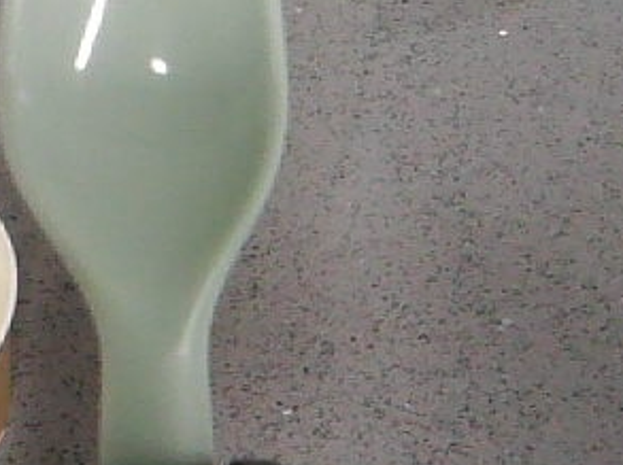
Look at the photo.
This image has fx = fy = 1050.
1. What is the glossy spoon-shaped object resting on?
It is resting on a speckled grey surface.
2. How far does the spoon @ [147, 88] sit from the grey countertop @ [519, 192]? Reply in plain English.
The estimated distance from the spoon @ [147, 88] to the grey countertop @ [519, 192] is 35.1 cm.
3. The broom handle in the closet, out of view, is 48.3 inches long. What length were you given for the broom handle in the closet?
48.3 inches
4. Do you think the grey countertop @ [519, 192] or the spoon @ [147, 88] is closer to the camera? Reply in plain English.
Out of the grey countertop @ [519, 192] and the spoon @ [147, 88], closest to the camera is the spoon.
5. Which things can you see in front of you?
I can see a pale green spoon-shaped object, a speckled grey countertop, and part of a cream and tan object at the left edge.
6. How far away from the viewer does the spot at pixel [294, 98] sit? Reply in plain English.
The spot at pixel [294, 98] lies at roughly 49.8 cm from the camera.
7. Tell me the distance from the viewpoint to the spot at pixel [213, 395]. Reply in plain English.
The spot at pixel [213, 395] lies at roughly 42.4 cm from the camera.
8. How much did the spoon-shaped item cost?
I can't tell its price from the photo.
